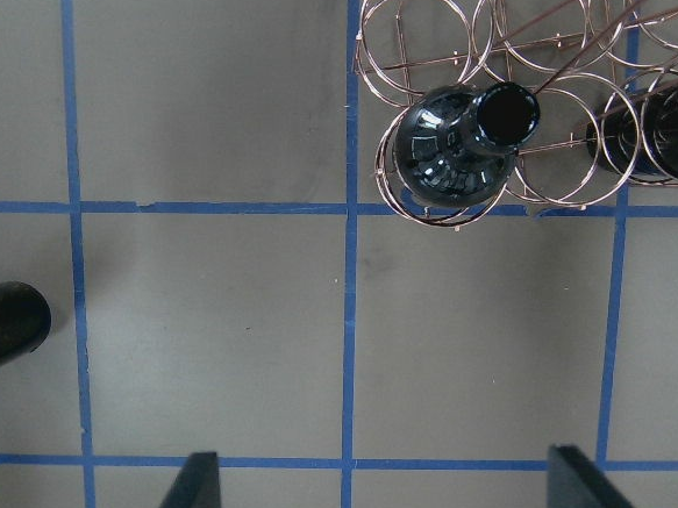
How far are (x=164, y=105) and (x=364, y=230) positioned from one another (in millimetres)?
204

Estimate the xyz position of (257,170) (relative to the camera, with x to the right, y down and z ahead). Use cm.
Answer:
(-7.1, -7.3, 47.2)

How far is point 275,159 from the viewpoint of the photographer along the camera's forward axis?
47.0cm

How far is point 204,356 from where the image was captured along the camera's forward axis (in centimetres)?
49.4

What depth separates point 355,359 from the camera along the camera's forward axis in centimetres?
49.2

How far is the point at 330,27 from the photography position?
1.495 ft

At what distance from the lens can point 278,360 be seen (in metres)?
0.494

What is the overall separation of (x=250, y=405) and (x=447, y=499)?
20.7 centimetres

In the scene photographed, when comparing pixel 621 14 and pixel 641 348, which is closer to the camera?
pixel 621 14

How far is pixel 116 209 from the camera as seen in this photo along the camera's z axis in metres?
0.478

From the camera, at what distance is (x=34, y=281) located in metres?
0.488

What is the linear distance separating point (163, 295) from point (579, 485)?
1.386 ft

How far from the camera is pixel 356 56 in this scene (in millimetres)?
453

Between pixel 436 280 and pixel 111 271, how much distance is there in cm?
29.3

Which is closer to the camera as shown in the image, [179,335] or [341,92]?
[341,92]

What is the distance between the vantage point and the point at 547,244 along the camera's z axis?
0.476 m

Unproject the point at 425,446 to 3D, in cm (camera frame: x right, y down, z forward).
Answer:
(8.1, 18.1, 50.2)

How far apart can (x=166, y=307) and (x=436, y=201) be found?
28.6 cm

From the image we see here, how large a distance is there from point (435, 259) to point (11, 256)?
0.381 m

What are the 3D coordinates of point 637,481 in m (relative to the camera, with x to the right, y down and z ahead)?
(0.283, 0.216, 0.503)
